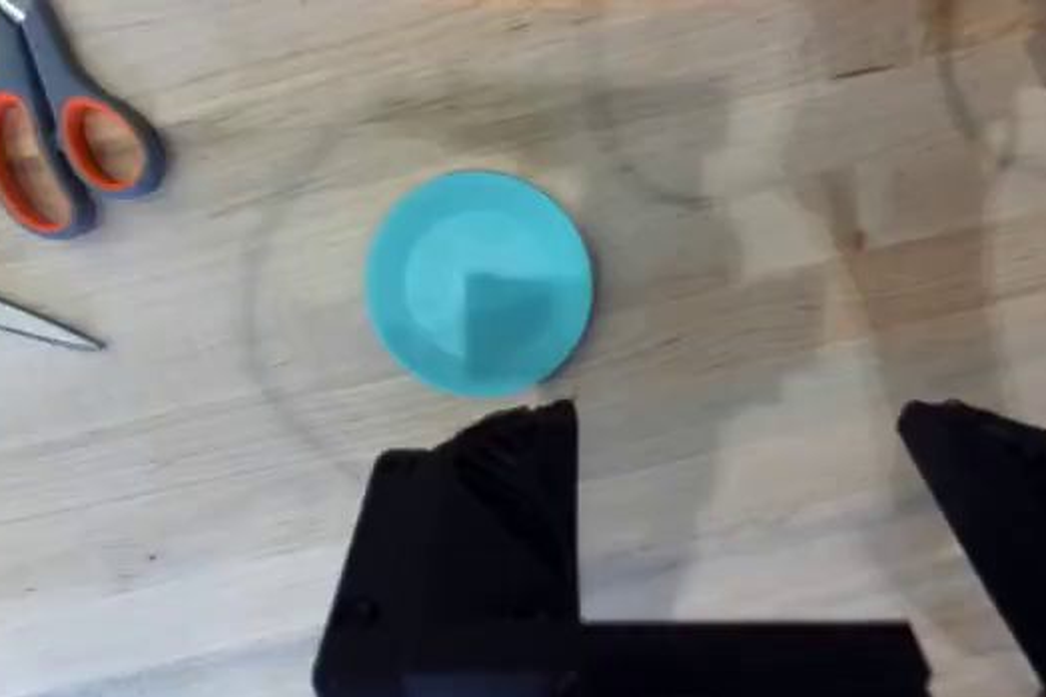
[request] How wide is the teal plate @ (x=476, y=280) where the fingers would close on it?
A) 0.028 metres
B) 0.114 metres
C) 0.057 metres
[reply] B
